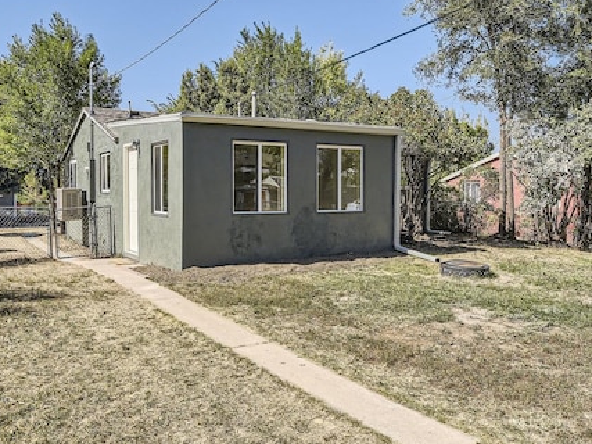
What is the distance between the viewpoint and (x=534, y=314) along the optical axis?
6852 millimetres

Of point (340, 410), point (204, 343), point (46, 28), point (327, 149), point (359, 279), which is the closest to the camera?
point (340, 410)

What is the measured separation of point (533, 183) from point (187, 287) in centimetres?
1070

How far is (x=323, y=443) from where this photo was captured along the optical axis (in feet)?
10.9

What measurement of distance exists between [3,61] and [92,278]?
64.4 ft

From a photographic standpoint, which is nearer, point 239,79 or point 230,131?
point 230,131

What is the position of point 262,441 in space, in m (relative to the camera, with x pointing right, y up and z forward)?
(-0.21, -1.33, 3.28)

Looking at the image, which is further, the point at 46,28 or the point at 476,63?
the point at 46,28

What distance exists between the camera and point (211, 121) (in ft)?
30.2

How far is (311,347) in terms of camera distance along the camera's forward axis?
5.25 m

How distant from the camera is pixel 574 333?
600cm

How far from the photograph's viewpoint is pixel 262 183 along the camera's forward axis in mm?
10135

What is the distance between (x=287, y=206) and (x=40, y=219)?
14732 mm

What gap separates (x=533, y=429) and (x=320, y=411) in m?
1.34

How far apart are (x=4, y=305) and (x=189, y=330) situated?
2667mm

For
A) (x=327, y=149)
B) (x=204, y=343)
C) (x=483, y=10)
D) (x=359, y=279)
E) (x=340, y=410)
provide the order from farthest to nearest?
(x=483, y=10) > (x=327, y=149) > (x=359, y=279) > (x=204, y=343) > (x=340, y=410)

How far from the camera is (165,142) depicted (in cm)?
945

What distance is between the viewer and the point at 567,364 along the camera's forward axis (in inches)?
196

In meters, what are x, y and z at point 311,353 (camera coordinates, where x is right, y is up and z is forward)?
(0.13, -1.22, 5.08)

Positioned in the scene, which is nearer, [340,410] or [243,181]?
[340,410]

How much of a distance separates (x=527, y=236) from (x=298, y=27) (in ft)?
59.9

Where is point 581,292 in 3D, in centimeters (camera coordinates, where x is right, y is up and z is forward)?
(417, -102, 841)

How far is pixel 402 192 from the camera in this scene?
51.9 feet
